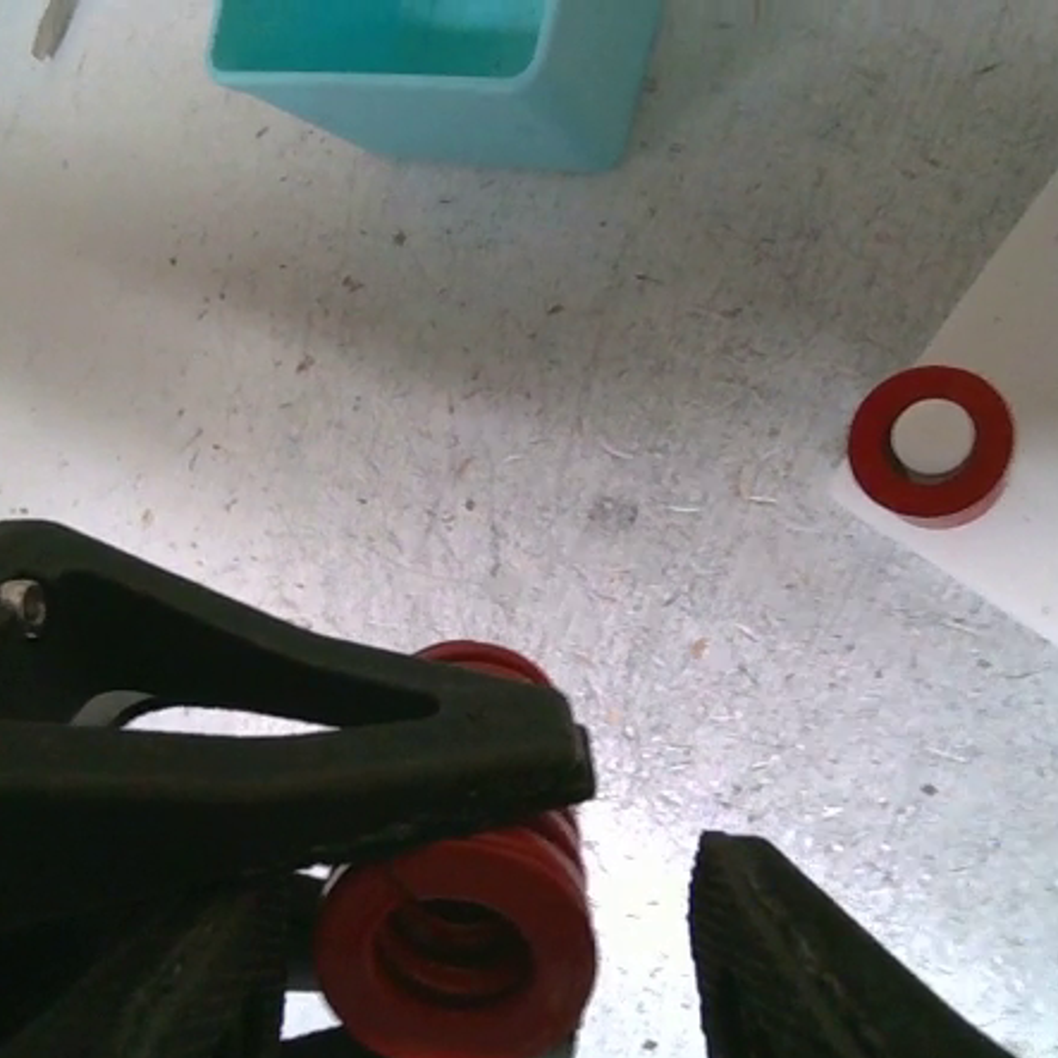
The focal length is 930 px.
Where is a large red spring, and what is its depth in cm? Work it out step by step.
Position in the image: (457, 949)
Endpoints: (326, 994), (592, 923)
Size in pixels = √((592 − 326)² + (994 − 923)²) = 275 px
True size ≈ 3.0 cm
Depth = focal length × true size / size in pixels = 930 × 3.0 / 275 = 10.1 cm
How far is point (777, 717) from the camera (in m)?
0.25
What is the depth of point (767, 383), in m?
0.25
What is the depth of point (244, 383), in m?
0.34
